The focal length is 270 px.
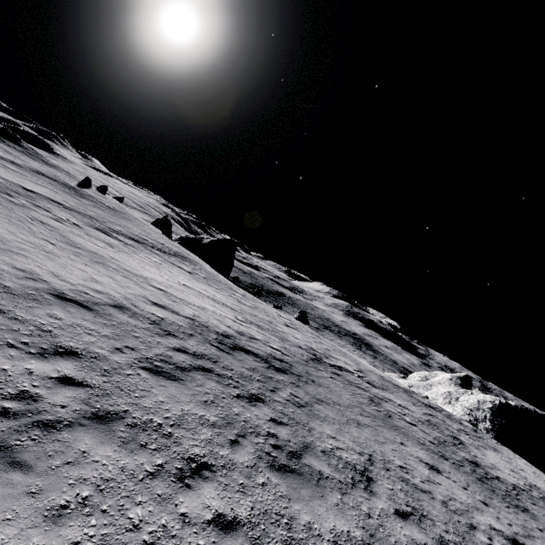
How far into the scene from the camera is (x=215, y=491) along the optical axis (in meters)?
5.12

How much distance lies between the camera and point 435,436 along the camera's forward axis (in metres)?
16.8

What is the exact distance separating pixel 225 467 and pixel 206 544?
1610mm

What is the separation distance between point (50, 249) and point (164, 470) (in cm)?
1153

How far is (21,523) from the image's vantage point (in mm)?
3301

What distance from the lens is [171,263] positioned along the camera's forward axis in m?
24.2

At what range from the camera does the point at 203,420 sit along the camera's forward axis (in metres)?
6.86

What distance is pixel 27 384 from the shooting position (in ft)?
16.8

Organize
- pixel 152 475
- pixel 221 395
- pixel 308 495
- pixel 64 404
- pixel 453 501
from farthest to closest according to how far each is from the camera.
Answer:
1. pixel 453 501
2. pixel 221 395
3. pixel 308 495
4. pixel 64 404
5. pixel 152 475

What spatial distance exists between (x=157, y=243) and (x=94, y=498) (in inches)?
1175

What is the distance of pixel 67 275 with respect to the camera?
1053 centimetres

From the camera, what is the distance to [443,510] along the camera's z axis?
29.7 ft

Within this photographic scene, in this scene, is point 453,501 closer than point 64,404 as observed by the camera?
No

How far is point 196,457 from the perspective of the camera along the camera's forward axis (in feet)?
18.5

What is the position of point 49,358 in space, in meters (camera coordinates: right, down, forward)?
(-4.92, 1.91, 6.02)

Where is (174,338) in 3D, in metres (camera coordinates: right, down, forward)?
(-3.72, 2.52, 10.39)

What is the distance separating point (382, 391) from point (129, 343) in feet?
62.5

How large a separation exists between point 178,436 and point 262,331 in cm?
1287

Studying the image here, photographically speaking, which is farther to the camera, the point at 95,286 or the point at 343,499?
the point at 95,286

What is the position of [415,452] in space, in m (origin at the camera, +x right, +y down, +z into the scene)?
(6.68, 8.38, 12.68)

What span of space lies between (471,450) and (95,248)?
89.3ft

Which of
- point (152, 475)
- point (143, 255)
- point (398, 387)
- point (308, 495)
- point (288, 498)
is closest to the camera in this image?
point (152, 475)

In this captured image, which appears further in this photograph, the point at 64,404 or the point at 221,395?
the point at 221,395
